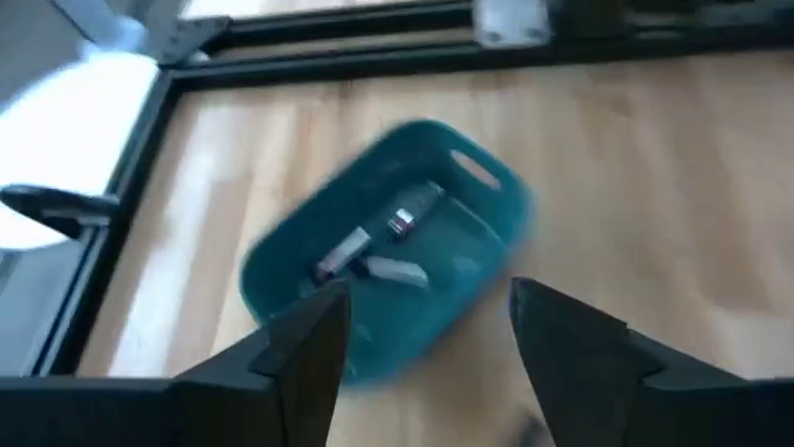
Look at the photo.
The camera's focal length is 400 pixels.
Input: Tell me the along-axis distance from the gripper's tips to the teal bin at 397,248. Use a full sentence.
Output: The fingertips would come level with the teal bin at 397,248 after a forward move of 15 cm.
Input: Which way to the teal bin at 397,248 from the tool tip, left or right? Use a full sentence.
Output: Relative to the gripper, the teal bin at 397,248 is on the left.
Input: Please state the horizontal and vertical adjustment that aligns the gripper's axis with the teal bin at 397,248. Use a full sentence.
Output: The alignment correction needed for the teal bin at 397,248 in the end effector's frame is 1 cm left and 5 cm down.
